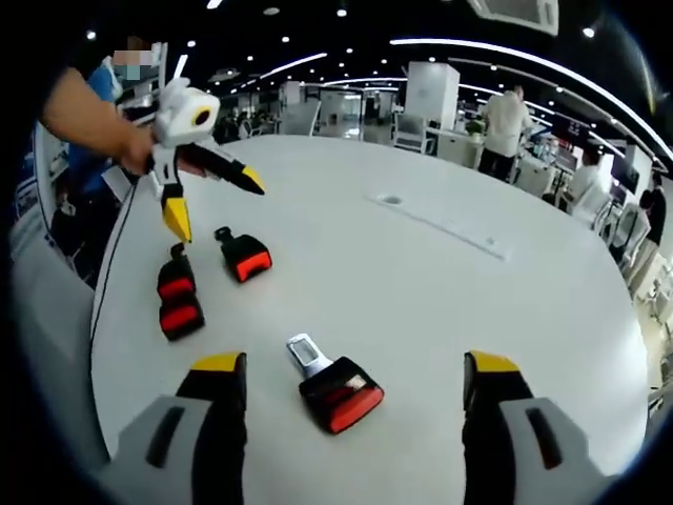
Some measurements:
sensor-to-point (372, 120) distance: 5.25 m
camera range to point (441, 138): 2.59 m
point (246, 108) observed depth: 4.95 m
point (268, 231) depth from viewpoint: 0.34 m
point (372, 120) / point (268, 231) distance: 6.23 m
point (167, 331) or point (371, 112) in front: point (167, 331)
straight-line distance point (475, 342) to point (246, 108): 7.18 m
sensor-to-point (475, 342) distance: 0.19 m
